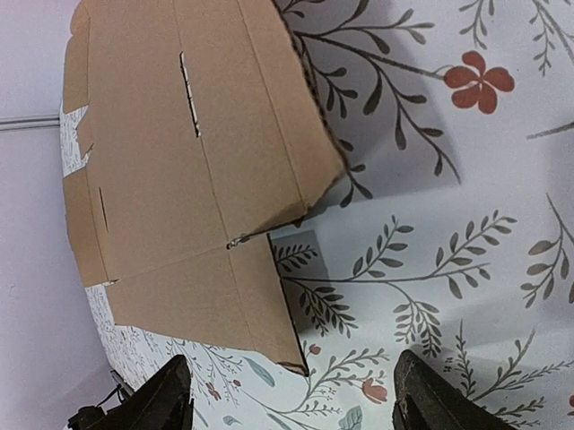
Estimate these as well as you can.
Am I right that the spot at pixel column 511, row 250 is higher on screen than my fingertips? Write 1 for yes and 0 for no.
1.
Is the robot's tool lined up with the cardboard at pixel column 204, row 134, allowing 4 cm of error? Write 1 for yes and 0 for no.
0
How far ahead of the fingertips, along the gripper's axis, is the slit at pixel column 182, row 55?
Something like 12.6 cm.
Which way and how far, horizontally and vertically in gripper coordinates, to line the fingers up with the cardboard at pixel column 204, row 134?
In gripper coordinates, pointing the fingers straight at the cardboard at pixel column 204, row 134 calls for a shift of 4.5 cm to the left and 6.0 cm up.
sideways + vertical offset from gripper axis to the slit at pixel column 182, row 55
Just 6.5 cm to the left and 10.6 cm up.
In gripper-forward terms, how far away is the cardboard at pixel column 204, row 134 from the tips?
Around 9.6 cm to go.
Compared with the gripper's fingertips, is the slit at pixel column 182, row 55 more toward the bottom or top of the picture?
The slit at pixel column 182, row 55 is nearer the top of the picture than the gripper's fingertips.
